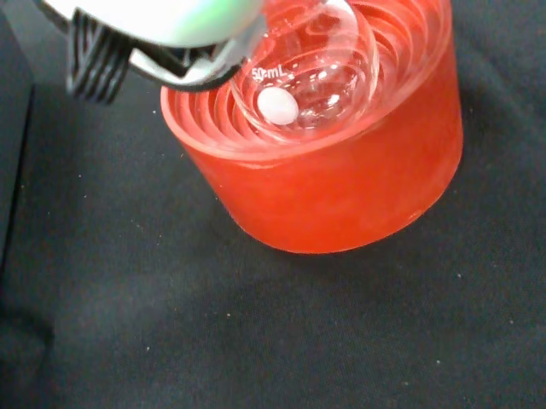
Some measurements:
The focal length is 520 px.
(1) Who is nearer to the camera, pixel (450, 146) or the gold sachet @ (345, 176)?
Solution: Gold sachet not found.
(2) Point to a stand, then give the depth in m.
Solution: (341, 175), 0.146 meters
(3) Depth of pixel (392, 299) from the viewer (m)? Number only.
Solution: 0.159
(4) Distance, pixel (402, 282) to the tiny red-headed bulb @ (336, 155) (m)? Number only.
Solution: Tiny red-headed bulb not visible.
